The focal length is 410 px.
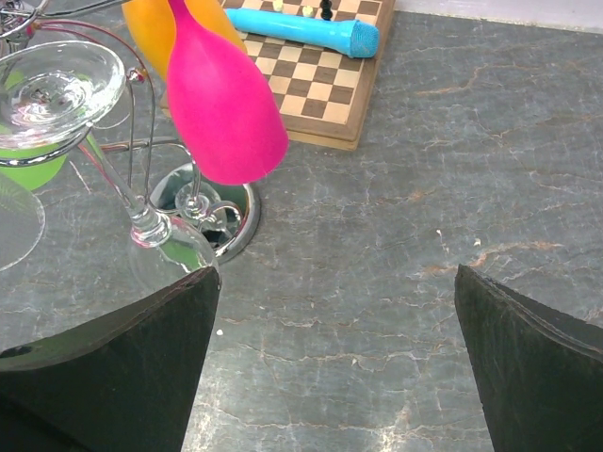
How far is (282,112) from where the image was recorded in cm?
56.4

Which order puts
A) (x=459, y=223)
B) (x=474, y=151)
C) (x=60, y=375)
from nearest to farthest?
(x=60, y=375) → (x=459, y=223) → (x=474, y=151)

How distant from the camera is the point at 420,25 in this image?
0.630m

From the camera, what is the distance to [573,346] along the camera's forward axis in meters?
0.072

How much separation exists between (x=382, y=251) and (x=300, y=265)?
0.336 ft

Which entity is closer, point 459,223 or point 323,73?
point 459,223

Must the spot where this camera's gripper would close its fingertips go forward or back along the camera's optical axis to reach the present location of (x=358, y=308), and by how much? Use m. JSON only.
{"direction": "forward", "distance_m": 0.319}

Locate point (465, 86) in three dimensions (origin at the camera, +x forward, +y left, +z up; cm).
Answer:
(57.3, -24.0, 20.4)

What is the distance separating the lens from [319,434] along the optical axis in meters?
0.422

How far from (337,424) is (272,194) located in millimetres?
287

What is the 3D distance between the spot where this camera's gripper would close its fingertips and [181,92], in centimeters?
18.9

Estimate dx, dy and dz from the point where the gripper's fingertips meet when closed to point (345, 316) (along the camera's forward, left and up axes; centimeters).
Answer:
(31.8, -3.9, -8.7)

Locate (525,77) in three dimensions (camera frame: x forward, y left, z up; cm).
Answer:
(56.7, -32.8, 21.8)

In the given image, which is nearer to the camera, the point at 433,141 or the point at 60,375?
the point at 60,375

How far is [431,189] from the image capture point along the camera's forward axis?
51.5 cm

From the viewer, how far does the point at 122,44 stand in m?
0.687

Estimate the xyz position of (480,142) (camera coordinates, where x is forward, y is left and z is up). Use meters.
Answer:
(0.534, -0.244, 0.114)

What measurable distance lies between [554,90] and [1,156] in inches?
25.00

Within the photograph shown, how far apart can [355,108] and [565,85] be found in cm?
31.1

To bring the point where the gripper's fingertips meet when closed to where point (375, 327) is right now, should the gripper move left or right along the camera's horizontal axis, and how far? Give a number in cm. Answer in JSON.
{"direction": "right", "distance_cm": 7.2}

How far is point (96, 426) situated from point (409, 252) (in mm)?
441

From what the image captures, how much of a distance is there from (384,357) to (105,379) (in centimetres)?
40.1

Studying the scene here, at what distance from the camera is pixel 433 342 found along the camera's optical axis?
441 millimetres

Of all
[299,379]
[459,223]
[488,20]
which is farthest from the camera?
[488,20]

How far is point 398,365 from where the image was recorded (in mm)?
437

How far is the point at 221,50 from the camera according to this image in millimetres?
270

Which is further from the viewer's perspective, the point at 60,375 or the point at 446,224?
the point at 446,224
